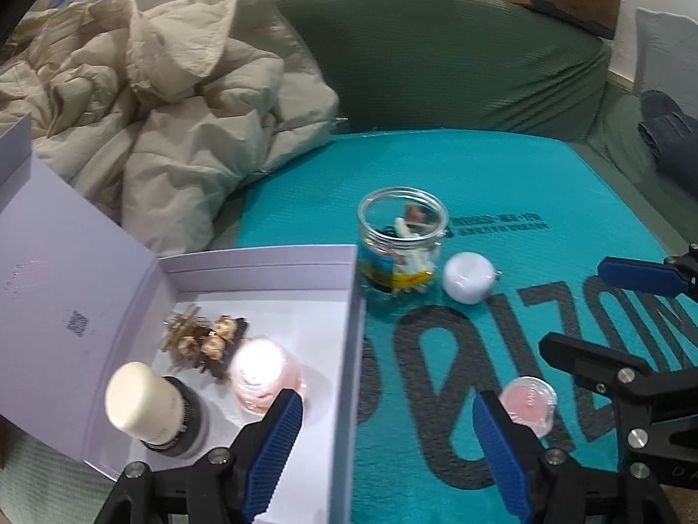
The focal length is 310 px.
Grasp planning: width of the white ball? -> 48 millimetres
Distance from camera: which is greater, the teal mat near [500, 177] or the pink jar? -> the teal mat
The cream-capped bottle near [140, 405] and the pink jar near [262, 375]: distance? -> 91 millimetres
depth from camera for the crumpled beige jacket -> 259 millimetres
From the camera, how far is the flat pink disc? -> 225 millimetres
